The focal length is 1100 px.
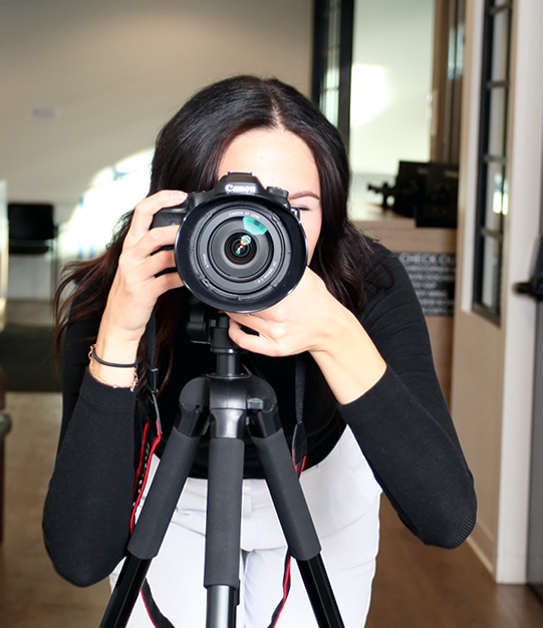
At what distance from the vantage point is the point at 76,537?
1263 millimetres

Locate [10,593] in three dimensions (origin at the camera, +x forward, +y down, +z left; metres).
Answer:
(3.22, 0.82, 0.76)

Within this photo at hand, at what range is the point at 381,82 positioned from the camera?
9.49 meters

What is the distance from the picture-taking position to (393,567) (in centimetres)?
356

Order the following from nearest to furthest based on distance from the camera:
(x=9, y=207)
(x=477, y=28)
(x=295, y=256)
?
(x=295, y=256) → (x=477, y=28) → (x=9, y=207)

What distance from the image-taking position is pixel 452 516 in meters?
1.25

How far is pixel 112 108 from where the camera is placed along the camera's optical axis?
9518 millimetres

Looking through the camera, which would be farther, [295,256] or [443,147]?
[443,147]

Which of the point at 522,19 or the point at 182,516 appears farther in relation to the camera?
the point at 522,19

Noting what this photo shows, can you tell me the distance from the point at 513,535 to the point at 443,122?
8.08ft

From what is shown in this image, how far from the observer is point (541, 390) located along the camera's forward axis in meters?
3.34

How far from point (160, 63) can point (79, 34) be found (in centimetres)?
73

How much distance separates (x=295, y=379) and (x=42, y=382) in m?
5.12

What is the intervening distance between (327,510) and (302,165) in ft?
1.66

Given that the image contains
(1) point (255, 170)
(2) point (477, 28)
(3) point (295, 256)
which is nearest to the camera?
(3) point (295, 256)

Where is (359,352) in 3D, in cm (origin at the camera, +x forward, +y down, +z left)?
(112, 4, -9)

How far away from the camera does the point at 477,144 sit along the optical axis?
386 cm

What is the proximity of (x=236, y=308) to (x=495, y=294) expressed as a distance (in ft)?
9.24

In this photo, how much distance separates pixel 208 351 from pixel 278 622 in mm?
360

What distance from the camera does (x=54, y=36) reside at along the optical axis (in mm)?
9417

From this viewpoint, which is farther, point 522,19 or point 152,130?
point 152,130

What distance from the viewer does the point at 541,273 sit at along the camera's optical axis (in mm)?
3243

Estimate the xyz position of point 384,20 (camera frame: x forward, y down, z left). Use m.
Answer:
(9.37, -2.48, -0.96)
